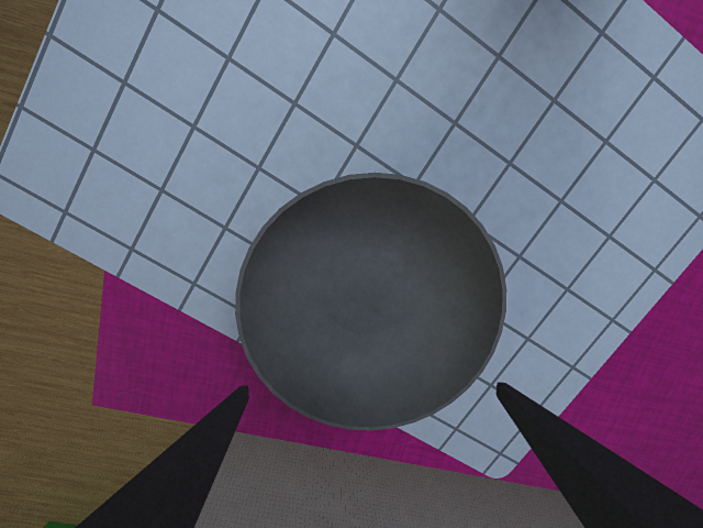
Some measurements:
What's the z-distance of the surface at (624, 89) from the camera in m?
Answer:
0.250 m
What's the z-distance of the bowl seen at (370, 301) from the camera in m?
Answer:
0.276 m
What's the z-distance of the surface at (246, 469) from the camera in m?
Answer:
0.665 m
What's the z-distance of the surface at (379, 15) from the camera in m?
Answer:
0.233 m
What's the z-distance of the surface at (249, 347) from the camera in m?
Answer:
0.231 m
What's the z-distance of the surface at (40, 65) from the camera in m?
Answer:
0.231 m
